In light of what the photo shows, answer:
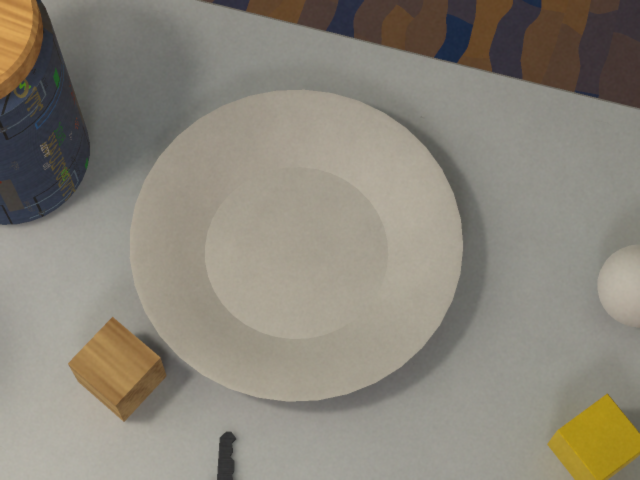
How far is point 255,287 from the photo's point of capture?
69.0 centimetres

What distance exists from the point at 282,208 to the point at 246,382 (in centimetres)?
9.7

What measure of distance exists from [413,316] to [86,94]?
0.684 ft

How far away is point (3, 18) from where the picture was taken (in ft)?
1.931

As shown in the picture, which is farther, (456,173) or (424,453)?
(456,173)

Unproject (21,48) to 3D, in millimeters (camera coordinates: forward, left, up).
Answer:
(584, 124, 79)

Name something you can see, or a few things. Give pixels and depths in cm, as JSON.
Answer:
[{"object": "block", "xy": [118, 369], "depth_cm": 64.5}]

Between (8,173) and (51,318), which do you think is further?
(51,318)

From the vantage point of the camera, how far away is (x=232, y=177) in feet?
2.322

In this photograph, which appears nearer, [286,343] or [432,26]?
[286,343]

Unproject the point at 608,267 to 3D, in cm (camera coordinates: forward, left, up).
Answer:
(66.9, -13.7, -1.3)

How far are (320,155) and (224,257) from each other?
0.236 ft

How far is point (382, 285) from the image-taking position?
2.266ft

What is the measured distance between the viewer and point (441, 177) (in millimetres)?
694

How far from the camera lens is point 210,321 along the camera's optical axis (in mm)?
677

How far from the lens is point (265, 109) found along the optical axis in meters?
0.709

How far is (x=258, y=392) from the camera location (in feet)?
2.144

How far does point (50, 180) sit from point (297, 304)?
0.133 metres
